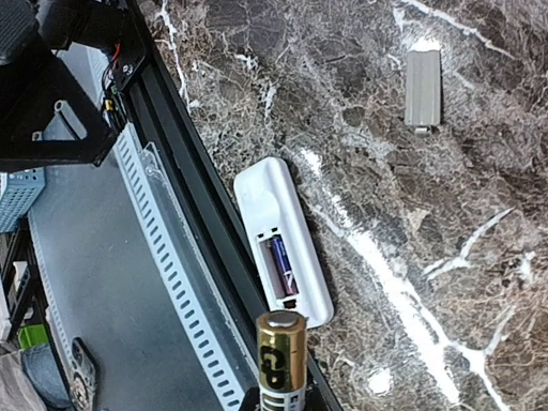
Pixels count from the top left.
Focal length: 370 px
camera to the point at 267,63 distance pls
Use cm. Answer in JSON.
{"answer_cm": 30.0}
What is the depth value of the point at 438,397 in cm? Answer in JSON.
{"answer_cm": 21.2}
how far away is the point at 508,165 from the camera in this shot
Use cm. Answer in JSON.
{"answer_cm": 19.2}
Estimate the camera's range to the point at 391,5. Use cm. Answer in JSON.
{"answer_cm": 23.4}
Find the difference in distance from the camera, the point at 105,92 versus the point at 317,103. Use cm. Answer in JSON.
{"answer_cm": 17.6}
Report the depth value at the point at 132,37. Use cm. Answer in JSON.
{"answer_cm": 41.3}
